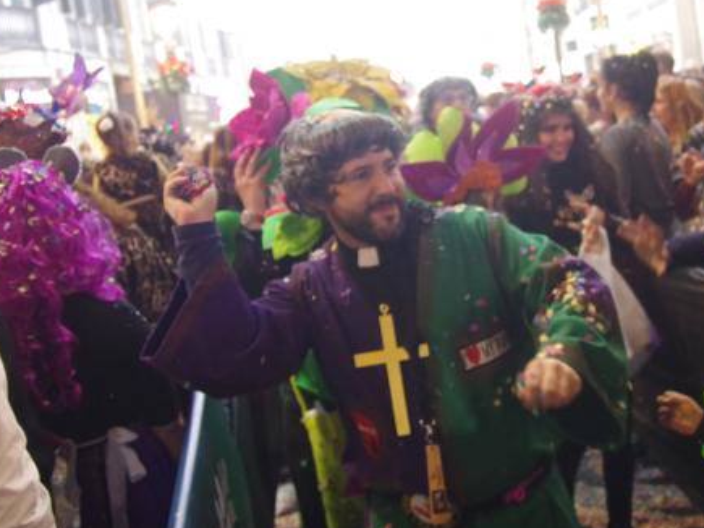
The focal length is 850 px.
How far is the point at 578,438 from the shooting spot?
2177mm

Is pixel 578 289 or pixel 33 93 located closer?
pixel 578 289

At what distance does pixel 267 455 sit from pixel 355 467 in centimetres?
258

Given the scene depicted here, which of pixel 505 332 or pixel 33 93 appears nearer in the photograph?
pixel 505 332

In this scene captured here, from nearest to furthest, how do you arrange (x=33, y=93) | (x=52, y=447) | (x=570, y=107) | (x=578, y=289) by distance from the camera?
(x=578, y=289), (x=52, y=447), (x=570, y=107), (x=33, y=93)

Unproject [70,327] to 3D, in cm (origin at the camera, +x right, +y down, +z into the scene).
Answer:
(-93, 21, 297)

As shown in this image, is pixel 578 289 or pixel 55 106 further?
pixel 55 106

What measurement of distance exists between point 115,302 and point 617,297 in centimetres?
199

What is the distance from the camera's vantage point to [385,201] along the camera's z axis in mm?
2315

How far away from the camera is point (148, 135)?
279 inches

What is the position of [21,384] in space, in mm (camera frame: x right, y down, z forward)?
(-976, 354, 2685)

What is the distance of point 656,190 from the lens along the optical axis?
162 inches

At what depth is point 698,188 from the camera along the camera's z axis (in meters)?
4.50

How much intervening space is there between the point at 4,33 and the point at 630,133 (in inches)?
925

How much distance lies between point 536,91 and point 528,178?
0.62m

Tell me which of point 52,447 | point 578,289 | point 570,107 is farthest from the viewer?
point 570,107

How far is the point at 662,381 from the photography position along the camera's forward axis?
3.85 metres

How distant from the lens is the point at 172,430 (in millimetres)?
3212

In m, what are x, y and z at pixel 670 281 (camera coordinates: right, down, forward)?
(1.34, 0.07, 3.47)

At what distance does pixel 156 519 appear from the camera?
3.09 meters

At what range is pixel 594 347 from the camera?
204 cm

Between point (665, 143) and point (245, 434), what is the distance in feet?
8.70

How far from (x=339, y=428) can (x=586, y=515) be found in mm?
1820
